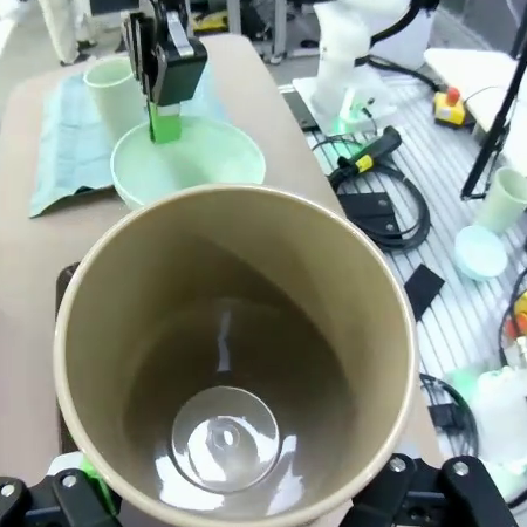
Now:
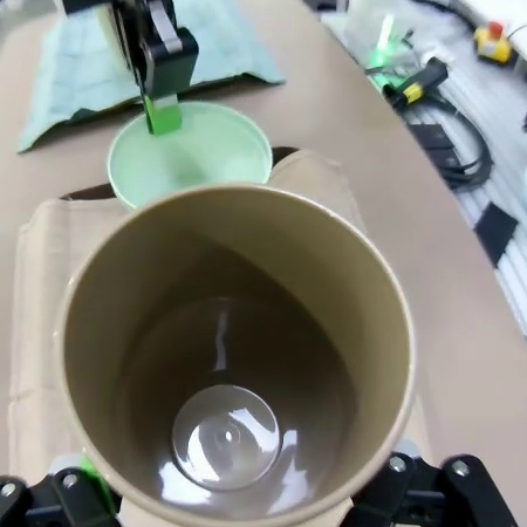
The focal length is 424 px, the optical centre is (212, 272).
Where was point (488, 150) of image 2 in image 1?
[429, 214]
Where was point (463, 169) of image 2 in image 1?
[400, 234]
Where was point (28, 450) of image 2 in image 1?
[48, 456]
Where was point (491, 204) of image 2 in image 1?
[422, 265]
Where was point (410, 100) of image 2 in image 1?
[361, 170]
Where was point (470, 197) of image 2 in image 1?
[403, 259]
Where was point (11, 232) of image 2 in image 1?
[28, 288]
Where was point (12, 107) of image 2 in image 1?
[22, 170]
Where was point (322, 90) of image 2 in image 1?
[279, 175]
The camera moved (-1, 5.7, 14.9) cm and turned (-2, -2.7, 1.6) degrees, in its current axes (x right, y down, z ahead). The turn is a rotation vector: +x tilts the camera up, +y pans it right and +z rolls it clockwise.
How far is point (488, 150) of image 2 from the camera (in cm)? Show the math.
In image 1: (429, 214)
Lens distortion: too large to triangulate
Estimated depth ≈ 61.3 cm
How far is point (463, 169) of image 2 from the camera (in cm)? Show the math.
In image 1: (400, 234)
Lens distortion: too large to triangulate
Estimated depth ≈ 58.8 cm
